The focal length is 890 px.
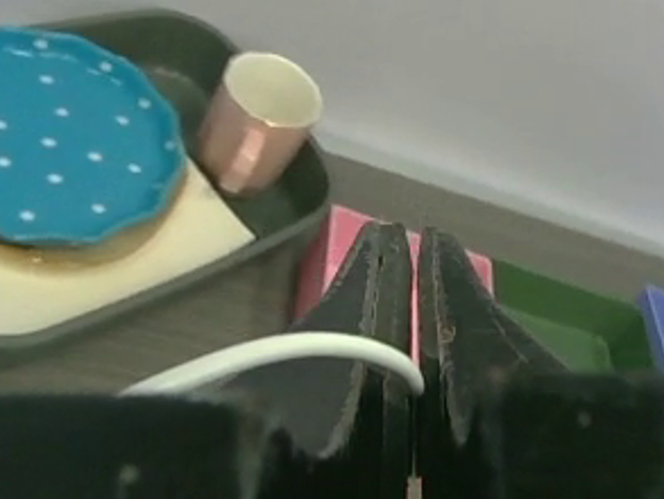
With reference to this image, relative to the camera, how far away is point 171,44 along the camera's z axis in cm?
81.3

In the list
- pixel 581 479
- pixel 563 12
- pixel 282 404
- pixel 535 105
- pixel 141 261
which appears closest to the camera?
pixel 581 479

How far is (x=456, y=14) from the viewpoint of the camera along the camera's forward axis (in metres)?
0.798

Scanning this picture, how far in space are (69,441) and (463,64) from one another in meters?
0.841

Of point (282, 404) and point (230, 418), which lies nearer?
point (230, 418)

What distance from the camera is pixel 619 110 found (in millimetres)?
885

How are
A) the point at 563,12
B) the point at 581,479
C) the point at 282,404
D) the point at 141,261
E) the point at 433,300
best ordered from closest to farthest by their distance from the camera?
the point at 581,479 < the point at 282,404 < the point at 433,300 < the point at 141,261 < the point at 563,12

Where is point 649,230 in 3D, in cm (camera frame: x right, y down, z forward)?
(37.6, -2.2, 102.9)

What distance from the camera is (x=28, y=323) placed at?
602mm

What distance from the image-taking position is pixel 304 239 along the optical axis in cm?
79.1

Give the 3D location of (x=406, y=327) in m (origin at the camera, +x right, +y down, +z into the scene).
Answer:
(0.009, 0.009, 0.103)

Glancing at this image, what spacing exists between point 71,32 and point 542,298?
1.567 ft

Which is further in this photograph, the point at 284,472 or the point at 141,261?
the point at 141,261

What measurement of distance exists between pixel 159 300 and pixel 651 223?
2.046 ft

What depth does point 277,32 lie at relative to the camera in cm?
81.8

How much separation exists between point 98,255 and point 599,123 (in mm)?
525

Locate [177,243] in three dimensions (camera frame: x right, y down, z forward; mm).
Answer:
(-114, -6, 686)

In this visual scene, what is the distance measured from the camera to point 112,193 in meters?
0.656

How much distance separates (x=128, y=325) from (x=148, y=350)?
24 millimetres

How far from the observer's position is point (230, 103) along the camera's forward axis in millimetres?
700

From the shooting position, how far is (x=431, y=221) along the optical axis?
2.892 feet

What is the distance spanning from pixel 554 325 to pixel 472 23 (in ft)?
0.978

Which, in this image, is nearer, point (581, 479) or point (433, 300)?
point (581, 479)
